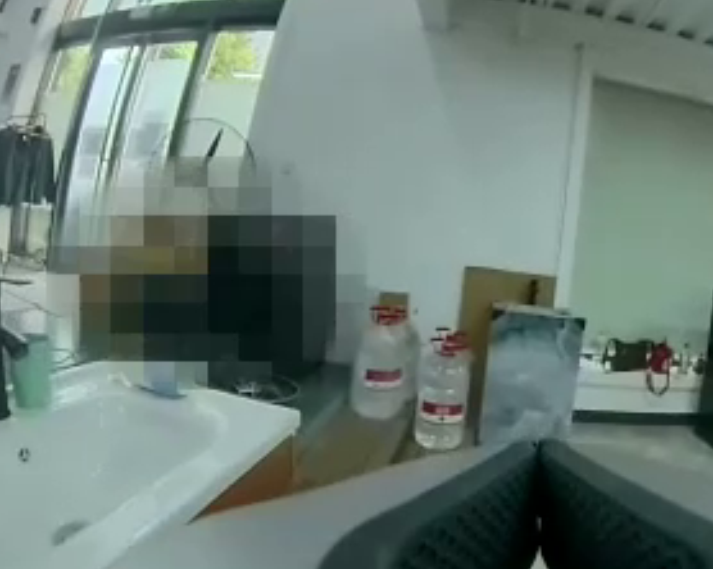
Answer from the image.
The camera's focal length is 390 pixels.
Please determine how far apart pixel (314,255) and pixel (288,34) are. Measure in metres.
2.04 m
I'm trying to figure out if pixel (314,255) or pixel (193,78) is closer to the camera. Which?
pixel (314,255)
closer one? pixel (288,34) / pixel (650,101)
pixel (650,101)
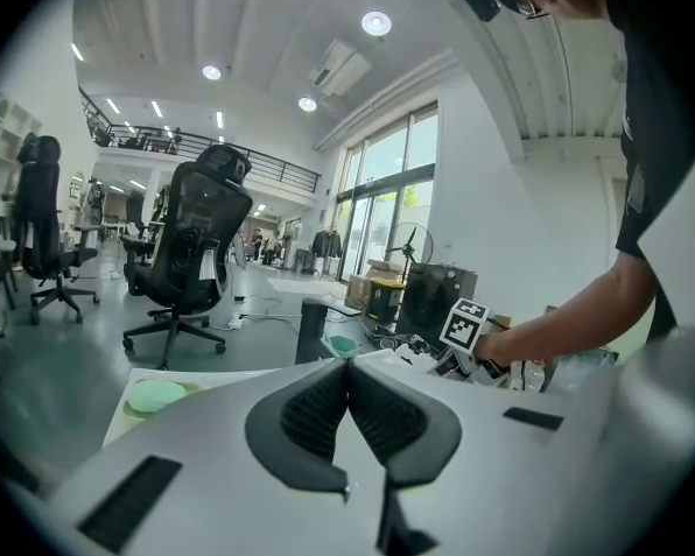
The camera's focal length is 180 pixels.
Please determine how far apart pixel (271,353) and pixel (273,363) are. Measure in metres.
0.12 m
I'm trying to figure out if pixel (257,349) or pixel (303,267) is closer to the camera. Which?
pixel (257,349)
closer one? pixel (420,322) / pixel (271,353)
pixel (271,353)
